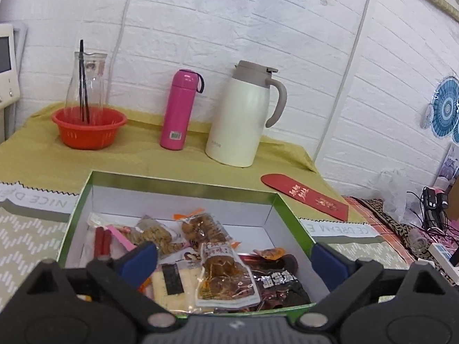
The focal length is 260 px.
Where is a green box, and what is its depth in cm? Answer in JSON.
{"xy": [295, 225], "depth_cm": 34.4}
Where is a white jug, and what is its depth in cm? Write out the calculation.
Location: (243, 113)
Endpoints: (221, 163), (270, 67)
Size in pixels = sqrt((270 - 221)^2 + (163 - 67)^2) = 108 px
Physical size ≈ 26.0 cm
Depth = focal length * physical size / size in pixels = 260 * 26.0 / 108 = 62.6 cm
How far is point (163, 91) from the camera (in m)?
0.62
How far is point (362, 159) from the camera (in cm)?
89.9
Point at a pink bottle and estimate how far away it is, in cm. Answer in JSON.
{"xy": [178, 110], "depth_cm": 58.5}
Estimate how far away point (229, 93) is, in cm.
59.1
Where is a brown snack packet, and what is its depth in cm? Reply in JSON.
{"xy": [225, 277], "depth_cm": 24.8}
